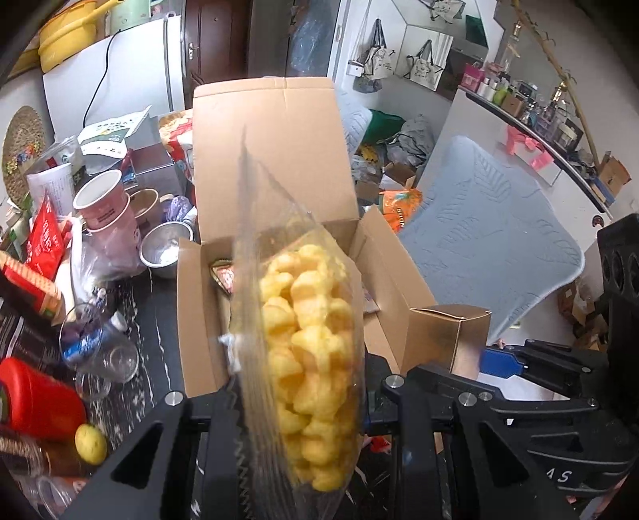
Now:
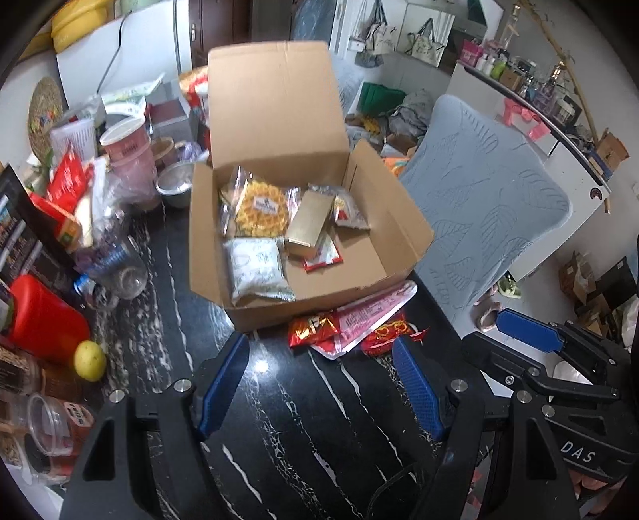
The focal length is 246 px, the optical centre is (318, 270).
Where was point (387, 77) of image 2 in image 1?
[385, 102]
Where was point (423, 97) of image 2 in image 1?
[422, 124]
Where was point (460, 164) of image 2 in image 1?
[471, 214]
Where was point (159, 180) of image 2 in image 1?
[143, 244]
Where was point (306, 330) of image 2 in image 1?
hidden
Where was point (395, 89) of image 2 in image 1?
[393, 115]
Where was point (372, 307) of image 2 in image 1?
hidden
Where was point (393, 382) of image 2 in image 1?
hidden
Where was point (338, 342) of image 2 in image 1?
hidden
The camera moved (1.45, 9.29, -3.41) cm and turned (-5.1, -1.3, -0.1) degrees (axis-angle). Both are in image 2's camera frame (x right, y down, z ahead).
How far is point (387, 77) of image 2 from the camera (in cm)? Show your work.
In image 1: (385, 102)
Lens distortion: too large to triangulate
Depth by eye ≈ 158.8 cm
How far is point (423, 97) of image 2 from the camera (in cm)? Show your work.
In image 1: (422, 124)
Lens distortion: too large to triangulate
Depth by eye ≈ 143.3 cm
